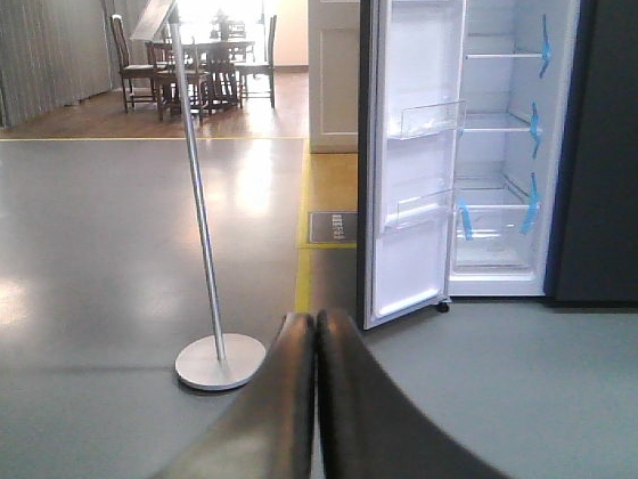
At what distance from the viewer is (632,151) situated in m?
1.742

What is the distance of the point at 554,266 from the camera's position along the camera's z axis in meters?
1.923

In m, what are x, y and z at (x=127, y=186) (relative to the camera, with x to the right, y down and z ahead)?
(-1.176, -0.325, 3.434)

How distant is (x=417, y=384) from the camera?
1.582 m

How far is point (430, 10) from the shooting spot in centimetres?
150.7

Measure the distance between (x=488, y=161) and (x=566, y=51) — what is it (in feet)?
2.016

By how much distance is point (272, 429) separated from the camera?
0.075 metres

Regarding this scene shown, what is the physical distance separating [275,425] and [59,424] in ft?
5.236

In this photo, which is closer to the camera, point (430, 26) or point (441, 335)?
point (430, 26)

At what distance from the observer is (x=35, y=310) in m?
2.013

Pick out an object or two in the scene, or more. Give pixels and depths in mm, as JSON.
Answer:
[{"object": "fridge", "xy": [629, 131], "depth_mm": 1720}]

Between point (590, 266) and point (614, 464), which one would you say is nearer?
point (614, 464)

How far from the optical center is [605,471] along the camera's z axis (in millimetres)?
1293

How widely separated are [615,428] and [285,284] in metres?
1.172

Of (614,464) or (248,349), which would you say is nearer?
(614,464)

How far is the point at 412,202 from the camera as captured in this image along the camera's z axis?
66.37 inches

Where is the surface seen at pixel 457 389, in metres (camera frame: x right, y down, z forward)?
(0.373, 0.404, 1.557)

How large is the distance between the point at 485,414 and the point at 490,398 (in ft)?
0.228
